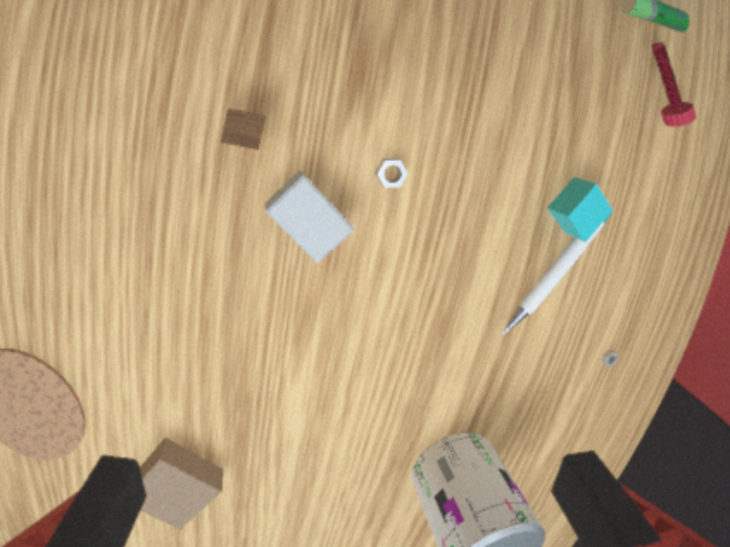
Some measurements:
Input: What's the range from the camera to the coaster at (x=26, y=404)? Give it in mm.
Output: About 268 millimetres
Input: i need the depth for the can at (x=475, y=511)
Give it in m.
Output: About 0.280 metres
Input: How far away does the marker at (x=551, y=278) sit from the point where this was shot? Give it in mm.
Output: About 314 millimetres
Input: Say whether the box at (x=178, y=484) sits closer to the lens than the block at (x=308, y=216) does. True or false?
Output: False
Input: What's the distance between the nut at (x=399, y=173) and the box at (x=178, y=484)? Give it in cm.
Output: About 26.4 centimetres
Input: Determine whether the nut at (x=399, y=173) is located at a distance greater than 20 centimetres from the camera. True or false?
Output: True
